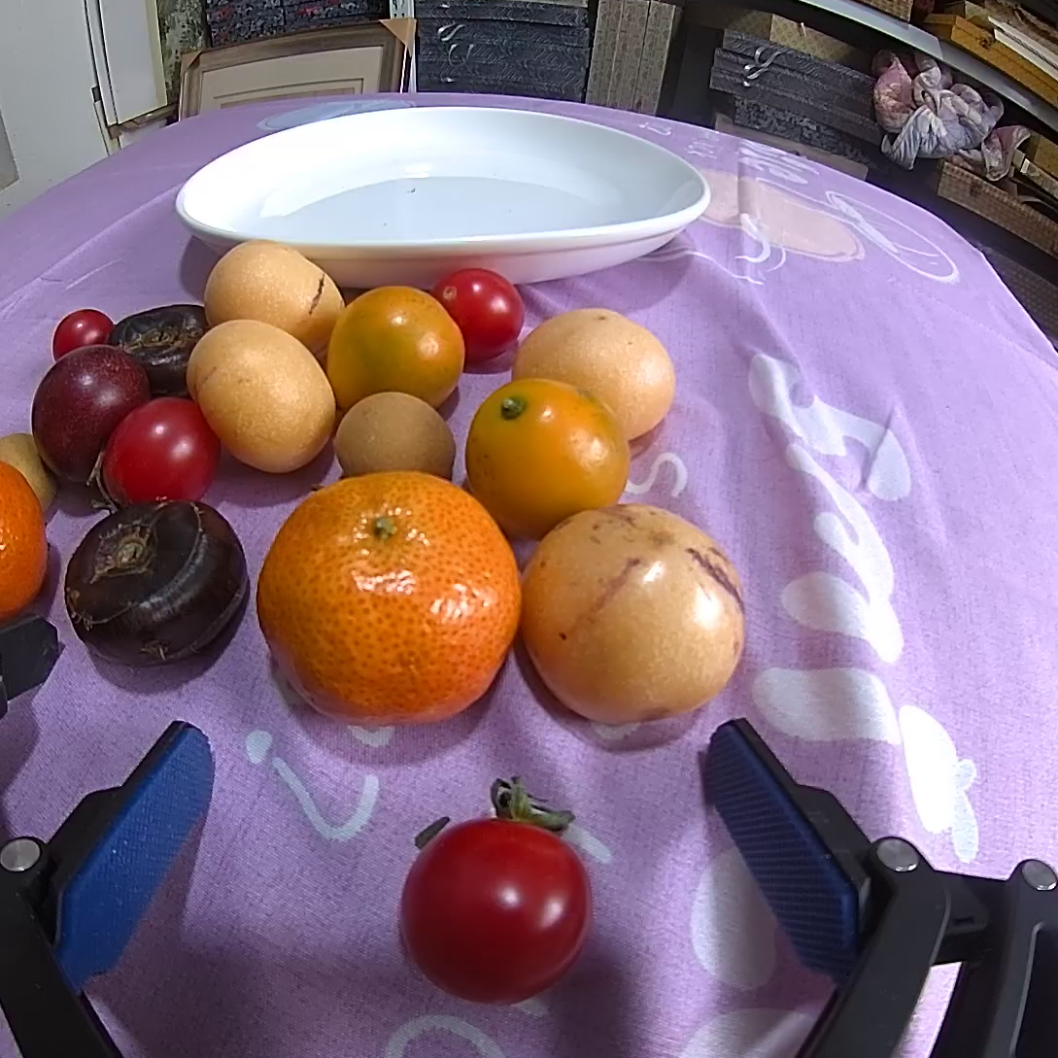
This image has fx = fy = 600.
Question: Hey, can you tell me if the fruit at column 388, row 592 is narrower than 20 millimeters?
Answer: No

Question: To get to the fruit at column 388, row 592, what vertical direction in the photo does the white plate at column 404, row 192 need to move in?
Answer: Down

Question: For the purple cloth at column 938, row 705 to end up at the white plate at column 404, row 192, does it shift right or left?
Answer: Left

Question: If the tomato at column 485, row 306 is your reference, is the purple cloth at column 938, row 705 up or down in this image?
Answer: Down

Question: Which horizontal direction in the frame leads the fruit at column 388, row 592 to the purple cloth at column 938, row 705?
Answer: Right

